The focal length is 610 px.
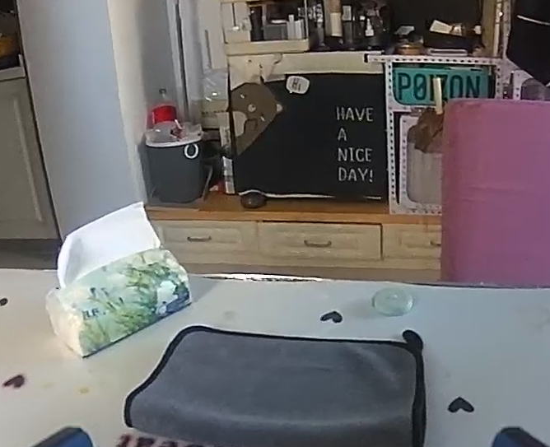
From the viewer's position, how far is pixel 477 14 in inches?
91.29

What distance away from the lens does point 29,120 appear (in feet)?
8.154

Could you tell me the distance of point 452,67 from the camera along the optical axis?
2.015 metres

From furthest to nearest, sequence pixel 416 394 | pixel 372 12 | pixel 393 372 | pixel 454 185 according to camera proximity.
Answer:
pixel 372 12 → pixel 454 185 → pixel 393 372 → pixel 416 394

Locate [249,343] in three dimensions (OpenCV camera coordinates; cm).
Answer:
(-3.0, 14.3, 72.0)

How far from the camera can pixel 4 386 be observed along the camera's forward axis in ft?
2.246

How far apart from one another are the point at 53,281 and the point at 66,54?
5.396 ft

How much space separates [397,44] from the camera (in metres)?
2.207

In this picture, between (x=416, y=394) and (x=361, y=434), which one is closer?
(x=361, y=434)

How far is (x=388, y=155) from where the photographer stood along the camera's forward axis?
7.334ft

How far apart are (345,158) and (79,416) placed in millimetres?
1802

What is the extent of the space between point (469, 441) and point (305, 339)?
245 mm

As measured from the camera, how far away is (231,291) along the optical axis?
33.68 inches

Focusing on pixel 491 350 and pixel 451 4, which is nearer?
pixel 491 350

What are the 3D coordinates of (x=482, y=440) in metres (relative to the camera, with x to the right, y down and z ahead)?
(0.203, 0.209, 0.546)

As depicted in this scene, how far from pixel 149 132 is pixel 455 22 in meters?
1.338

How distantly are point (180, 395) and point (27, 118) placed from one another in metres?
2.194

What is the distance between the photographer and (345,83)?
2184mm

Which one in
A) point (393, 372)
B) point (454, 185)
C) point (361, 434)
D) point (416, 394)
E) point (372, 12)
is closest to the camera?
point (361, 434)

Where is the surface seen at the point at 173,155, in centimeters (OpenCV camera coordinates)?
(-41.4, -27.8, 246.9)

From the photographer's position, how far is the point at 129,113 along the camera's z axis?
2.415m

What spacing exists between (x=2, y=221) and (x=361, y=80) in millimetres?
1799
